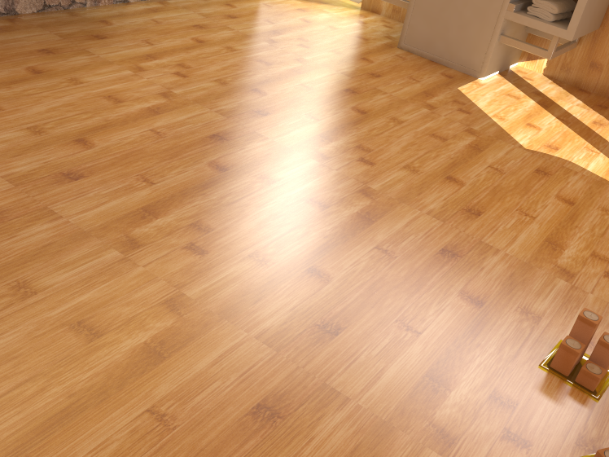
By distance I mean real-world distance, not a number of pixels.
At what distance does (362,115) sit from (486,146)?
1.58 ft

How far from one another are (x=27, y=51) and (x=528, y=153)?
6.22 ft

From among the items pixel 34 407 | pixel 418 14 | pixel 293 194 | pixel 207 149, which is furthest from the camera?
pixel 418 14

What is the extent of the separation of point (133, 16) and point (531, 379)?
2.43 metres

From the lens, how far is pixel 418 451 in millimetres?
1325

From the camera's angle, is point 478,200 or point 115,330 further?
point 478,200

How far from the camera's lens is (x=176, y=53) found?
2.91 metres

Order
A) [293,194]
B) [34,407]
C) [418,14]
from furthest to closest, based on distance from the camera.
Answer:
[418,14] > [293,194] > [34,407]

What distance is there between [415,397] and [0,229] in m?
1.00

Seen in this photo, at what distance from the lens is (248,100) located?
8.64 feet

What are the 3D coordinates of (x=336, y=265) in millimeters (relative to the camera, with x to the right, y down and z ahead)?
(80, 93, 1804)

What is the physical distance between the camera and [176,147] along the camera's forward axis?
86.3 inches

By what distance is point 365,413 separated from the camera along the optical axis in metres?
1.38

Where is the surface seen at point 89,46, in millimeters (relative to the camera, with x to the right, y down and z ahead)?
(-829, -705, 2787)

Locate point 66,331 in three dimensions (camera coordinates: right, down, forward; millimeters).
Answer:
(-463, 201, 1410)

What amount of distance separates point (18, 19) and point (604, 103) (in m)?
2.72

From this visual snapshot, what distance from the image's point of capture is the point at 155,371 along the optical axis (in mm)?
1367

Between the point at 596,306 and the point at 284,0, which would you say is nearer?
the point at 596,306

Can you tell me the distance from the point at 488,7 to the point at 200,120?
5.46 feet

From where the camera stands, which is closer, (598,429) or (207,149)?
(598,429)

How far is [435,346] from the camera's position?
1604 millimetres

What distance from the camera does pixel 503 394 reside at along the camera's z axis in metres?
1.51

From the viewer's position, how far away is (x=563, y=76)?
12.2 feet
